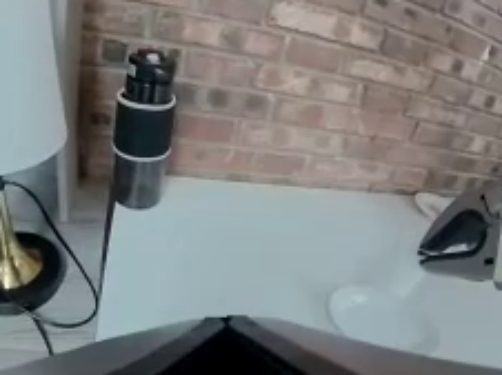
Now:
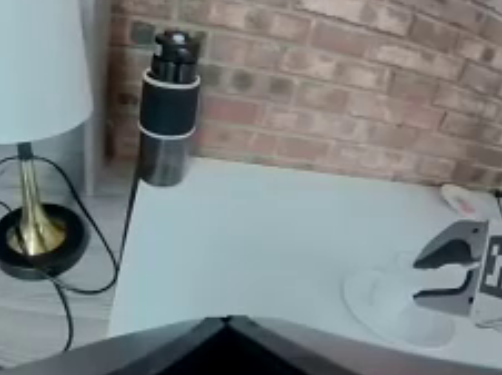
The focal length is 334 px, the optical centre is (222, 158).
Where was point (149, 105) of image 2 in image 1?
[124, 126]
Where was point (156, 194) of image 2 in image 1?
[133, 215]
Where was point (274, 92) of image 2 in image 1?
[249, 109]
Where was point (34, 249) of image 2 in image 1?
[9, 283]
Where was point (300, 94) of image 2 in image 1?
[276, 110]
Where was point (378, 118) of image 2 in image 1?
[352, 131]
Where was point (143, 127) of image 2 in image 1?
[117, 149]
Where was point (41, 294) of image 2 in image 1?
[19, 329]
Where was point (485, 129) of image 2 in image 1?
[455, 138]
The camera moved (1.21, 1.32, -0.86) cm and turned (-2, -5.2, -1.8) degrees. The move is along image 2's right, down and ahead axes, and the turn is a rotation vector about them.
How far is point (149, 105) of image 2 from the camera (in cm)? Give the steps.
Same point in image 1: (124, 126)
Lens distortion: small
Without the rotation = (124, 126) rotated by (2, 5.2, 1.8) degrees = (157, 112)
Shift in x = 157 − 149 = 8 px, too small to triangulate
Estimated depth ≈ 49.4 cm
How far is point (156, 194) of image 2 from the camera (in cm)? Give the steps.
Same point in image 1: (133, 215)
Lens distortion: small
Without the rotation = (133, 215) rotated by (2, 5.2, 1.8) degrees = (164, 200)
Shift in x = 164 − 156 = 8 px, too small to triangulate
Estimated depth ≈ 55.5 cm
